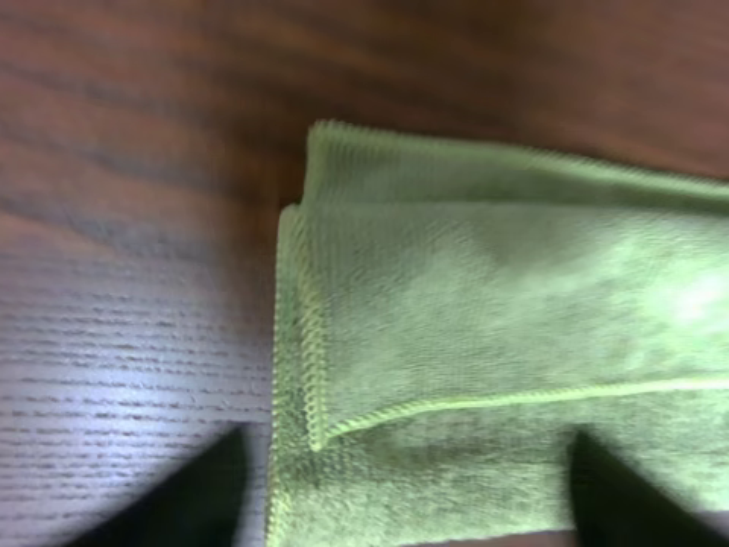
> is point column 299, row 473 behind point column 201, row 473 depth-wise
yes
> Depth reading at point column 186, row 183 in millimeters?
133 mm
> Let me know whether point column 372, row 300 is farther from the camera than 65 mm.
yes
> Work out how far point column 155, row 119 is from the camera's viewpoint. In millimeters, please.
129 mm
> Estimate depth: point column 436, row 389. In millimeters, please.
157 mm
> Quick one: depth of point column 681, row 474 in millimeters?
185 mm
